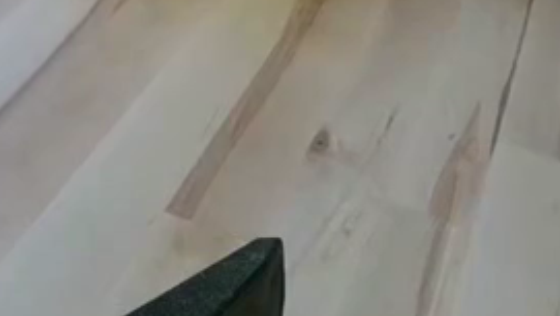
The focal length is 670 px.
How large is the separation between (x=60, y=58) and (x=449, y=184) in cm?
20.4

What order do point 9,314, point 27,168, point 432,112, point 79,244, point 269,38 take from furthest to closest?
1. point 269,38
2. point 432,112
3. point 27,168
4. point 79,244
5. point 9,314

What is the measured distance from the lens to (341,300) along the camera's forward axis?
28.1 cm

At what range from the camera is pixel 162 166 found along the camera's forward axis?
1.048 feet

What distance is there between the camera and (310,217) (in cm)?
30.6

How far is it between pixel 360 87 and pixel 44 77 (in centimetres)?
15.7

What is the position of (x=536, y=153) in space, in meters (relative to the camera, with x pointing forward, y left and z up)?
(0.338, -0.136, 0.002)

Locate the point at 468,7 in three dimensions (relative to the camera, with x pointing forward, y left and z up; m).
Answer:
(0.414, -0.120, 0.097)

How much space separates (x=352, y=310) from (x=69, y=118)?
161 millimetres

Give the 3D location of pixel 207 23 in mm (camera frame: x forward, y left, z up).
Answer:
(384, 38, 75)

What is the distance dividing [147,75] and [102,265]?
0.109 meters

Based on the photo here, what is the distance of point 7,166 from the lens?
0.315 m

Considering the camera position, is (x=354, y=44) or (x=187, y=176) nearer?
(x=187, y=176)

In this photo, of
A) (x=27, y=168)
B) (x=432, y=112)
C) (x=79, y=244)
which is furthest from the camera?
(x=432, y=112)

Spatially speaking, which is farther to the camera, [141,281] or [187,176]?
[187,176]

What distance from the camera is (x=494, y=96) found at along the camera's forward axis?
1.194 feet

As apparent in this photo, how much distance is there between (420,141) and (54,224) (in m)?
0.173

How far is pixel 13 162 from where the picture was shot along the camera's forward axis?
1.040 feet

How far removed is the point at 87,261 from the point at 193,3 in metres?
0.169

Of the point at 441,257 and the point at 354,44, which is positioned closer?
the point at 441,257

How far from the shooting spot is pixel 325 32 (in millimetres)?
387

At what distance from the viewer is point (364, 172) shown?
1.063 feet

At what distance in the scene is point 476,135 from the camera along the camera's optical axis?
1.126 feet
